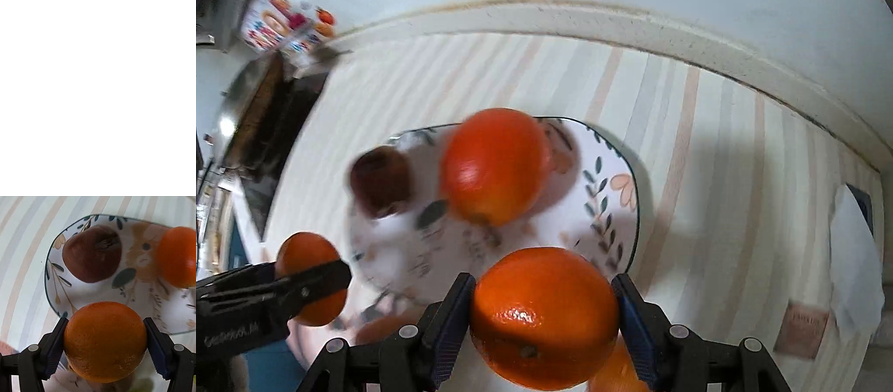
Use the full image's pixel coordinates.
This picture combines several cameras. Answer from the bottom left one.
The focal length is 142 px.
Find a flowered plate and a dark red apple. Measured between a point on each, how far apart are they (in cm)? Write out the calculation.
Flowered plate: pixel (55, 273), depth ≈ 16.3 cm
Dark red apple: pixel (92, 254), depth ≈ 12.4 cm
Gap across the image ≈ 5.0 cm
Depth gap = 16.3 - 12.4 = 3.9 cm
Distance = sqrt(gap across the image^2 + depth gap^2) = sqrt(5.0^2 + 3.9^2) = 6.3 cm
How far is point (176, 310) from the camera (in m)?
0.197
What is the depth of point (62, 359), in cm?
17.4
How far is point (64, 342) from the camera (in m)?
0.089
